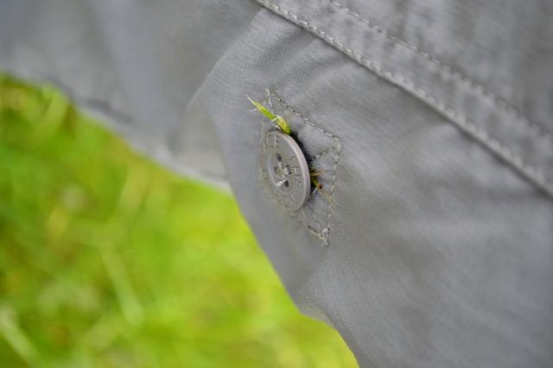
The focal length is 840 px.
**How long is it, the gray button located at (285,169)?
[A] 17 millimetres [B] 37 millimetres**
A

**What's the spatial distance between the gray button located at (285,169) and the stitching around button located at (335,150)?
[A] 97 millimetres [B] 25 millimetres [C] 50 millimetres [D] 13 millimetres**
D

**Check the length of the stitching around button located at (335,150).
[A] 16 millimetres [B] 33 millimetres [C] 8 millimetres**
B

